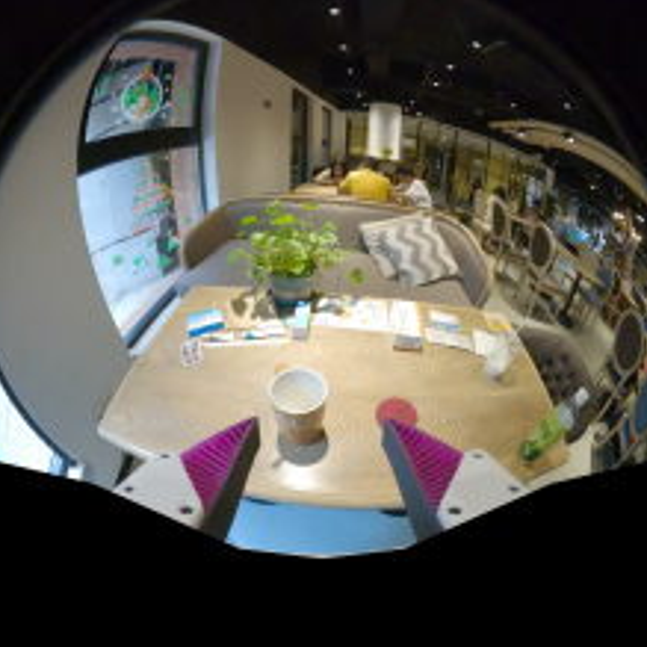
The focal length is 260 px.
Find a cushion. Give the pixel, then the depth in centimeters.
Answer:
[415, 249], 134.3 centimeters

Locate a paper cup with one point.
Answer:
[299,409]

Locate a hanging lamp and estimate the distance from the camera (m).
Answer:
(382, 131), 3.906 m

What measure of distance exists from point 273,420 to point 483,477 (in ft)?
1.487

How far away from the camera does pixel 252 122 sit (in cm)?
181.5

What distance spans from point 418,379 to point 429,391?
42mm

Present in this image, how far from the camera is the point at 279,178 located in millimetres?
2882

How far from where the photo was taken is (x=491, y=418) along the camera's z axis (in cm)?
47.2

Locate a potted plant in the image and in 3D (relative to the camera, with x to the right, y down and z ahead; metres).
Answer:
(291, 255), at (-0.084, -0.175, 0.646)

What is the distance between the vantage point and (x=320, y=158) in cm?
429.2

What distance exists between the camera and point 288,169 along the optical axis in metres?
3.137

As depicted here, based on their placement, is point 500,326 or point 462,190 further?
point 462,190

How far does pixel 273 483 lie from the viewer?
0.373m

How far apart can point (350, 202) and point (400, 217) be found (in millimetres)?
342

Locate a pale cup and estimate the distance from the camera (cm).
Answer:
[491,355], 56.6 cm

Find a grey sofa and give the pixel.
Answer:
[347,243]

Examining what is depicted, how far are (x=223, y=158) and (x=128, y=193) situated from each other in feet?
3.050

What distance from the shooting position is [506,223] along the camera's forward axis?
7.250 ft

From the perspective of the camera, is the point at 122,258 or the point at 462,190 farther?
the point at 462,190

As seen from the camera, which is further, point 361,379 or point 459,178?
point 459,178

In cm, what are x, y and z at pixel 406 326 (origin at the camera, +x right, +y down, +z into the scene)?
(21.4, 0.8, 64.5)

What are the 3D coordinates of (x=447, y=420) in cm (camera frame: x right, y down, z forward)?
(26.4, 20.8, 47.6)

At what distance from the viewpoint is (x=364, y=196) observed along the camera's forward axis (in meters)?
2.151
